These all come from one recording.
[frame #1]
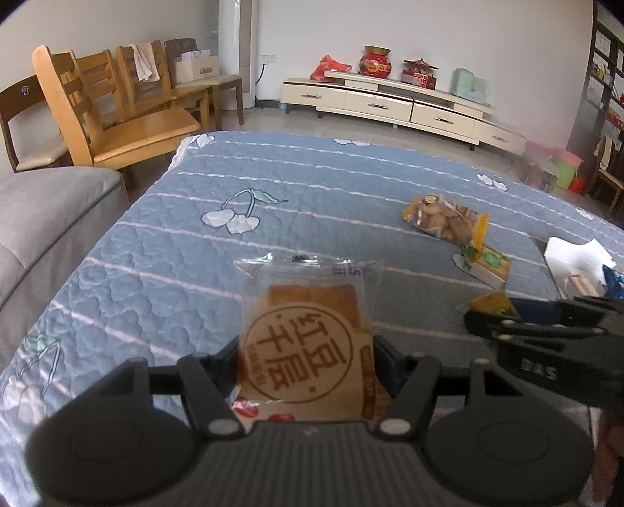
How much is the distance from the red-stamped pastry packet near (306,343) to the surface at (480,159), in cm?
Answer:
Around 254.7 cm.
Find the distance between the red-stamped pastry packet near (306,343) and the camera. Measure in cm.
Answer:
Somewhere near 10.9 cm.
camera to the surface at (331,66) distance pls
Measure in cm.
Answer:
Its depth is about 204.2 cm.
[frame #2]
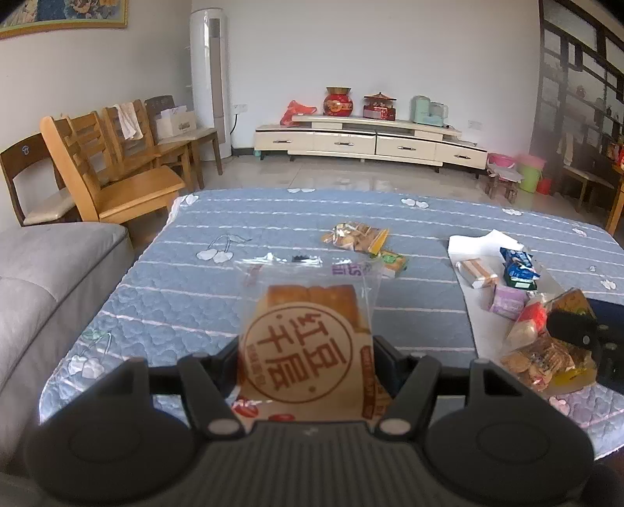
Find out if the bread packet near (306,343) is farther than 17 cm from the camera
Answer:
no
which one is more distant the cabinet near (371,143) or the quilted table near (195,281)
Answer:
That would be the cabinet.
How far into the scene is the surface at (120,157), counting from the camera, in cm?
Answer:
The depth is 150.2 cm.
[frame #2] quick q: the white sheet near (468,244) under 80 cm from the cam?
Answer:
yes
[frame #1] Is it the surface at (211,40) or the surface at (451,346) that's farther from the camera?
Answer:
I think the surface at (211,40).
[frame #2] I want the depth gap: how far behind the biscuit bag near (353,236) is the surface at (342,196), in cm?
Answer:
Looks like 20.9 cm.
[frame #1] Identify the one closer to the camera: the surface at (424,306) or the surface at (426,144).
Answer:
The surface at (424,306), I think.
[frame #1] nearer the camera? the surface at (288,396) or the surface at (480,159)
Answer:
The surface at (288,396).
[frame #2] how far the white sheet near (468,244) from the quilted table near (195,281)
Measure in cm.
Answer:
Looks like 45.1 cm.
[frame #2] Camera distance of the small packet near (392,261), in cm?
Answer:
About 41.8 cm from the camera.
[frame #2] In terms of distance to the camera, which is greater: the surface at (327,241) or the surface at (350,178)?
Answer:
My answer is the surface at (350,178).
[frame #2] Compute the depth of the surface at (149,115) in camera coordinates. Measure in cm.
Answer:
Roughly 169.1 cm.
